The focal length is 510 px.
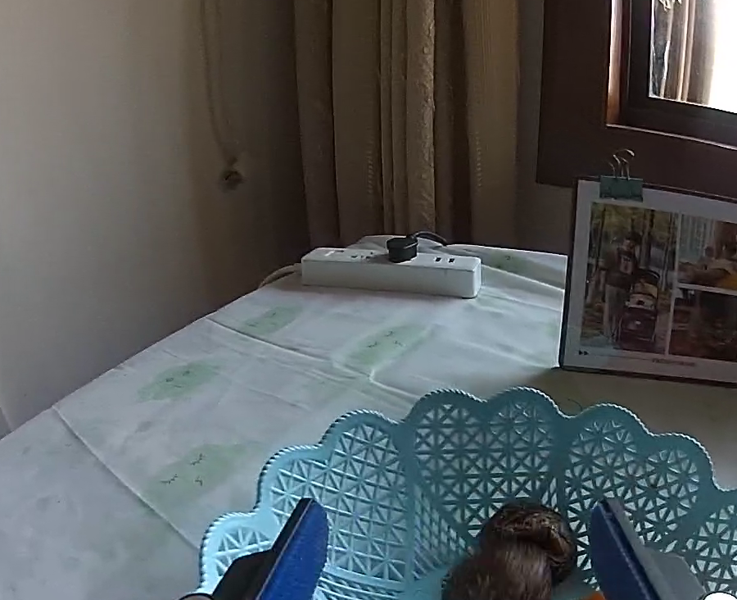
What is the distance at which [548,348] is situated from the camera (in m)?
0.38

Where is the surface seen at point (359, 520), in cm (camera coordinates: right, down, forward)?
(-0.6, 9.5, 20.6)

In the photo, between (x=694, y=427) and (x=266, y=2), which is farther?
(x=266, y=2)

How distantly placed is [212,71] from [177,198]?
0.21 meters

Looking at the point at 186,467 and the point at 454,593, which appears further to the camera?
the point at 186,467

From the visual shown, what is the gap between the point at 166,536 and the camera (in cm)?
22.9

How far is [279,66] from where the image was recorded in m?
0.81

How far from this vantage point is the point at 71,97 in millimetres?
562

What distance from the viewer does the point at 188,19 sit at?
667 millimetres

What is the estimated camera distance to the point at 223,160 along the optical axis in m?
0.79

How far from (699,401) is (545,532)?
0.21 metres

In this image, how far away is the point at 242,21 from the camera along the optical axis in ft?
2.41

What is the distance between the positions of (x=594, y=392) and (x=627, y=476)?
0.439 ft

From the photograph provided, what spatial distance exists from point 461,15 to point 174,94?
44.4cm

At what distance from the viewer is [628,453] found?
20.0 centimetres

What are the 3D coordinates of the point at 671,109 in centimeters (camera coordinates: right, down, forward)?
(50.8, -36.0, 72.9)
